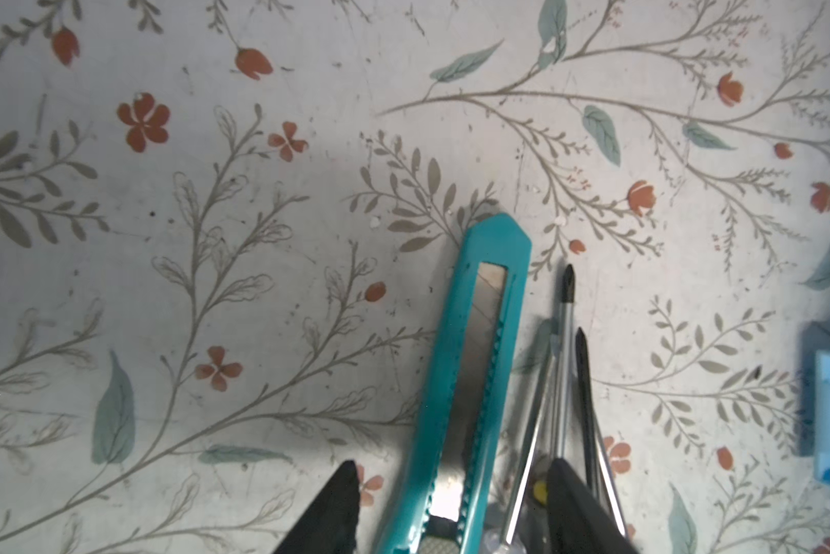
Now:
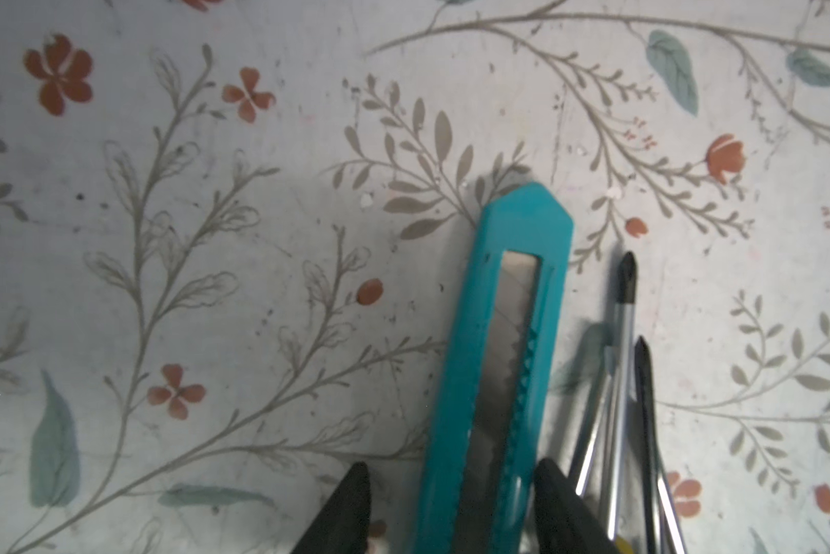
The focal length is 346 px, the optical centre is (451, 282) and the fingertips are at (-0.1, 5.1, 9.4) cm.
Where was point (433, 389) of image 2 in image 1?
[423, 369]
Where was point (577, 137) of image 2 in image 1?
[532, 179]
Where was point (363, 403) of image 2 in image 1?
[368, 379]
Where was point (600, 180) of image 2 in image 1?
[550, 211]
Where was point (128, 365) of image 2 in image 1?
[181, 347]
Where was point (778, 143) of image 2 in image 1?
[679, 188]
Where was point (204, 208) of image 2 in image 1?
[249, 225]
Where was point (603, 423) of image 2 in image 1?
[551, 395]
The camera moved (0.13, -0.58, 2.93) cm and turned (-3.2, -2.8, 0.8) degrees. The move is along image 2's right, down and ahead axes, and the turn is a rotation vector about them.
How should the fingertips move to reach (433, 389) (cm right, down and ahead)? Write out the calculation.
Same point in image 1: (423, 369)
Lens distortion: small
Corrected for the turn = (423, 369) rotated by (3.2, 2.8, -0.8) degrees = (441, 349)
Parallax in y = 349 - 389 = -40 px
Pixels from centre = 349 - 282 = 67 px
Depth = (focal length * move down - pixels from centre * move ahead) / parallax = (346 * (-0.58) - 67 * 2.93) / (-40) = (-200.68 - 196.31) / (-40) = -396.99 / (-40) = 9.9 cm
Right of the camera ~ -0.5 cm
Down from the camera ~ 2.9 cm
Offset = (right, down, depth) - fingertips = (-0.5, 2.9, 9.9) - (-0.1, 5.1, 9.4) = (-0.4, -2.2, 0.5) cm
Would the fingertips close on that exact spot? maybe
